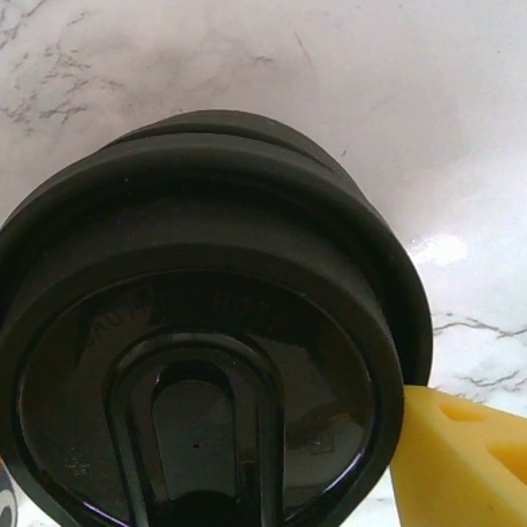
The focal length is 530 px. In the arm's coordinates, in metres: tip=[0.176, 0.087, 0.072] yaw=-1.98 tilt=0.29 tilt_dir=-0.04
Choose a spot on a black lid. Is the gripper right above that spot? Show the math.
Black lid: pixel (195, 330)
Going straight down, the gripper lands at: (193, 411)
Gap right in the picture ≈ 0.001 m
Gap up in the picture ≈ 0.019 m
Picture right, in the arm's axes = (cos(yaw), sin(yaw)) = (cos(-1.98), sin(-1.98)) = (-0.398, -0.917)
Picture up, in the arm's axes = (-sin(yaw), cos(yaw)) = (0.917, -0.398)
Move = gap right × picture right + gap up × picture up = 0.001 × (-0.398, -0.917) + 0.019 × (0.917, -0.398) = (0.017, -0.008) m
Goal = tip + move = (0.176, 0.087) + (0.017, -0.008) = (0.193, 0.079) m
Distance to move = √(0.017² + (-0.008)²) = 0.019 m
Lined up (within 0.02 m)? 0.019 < 0.02, so yes
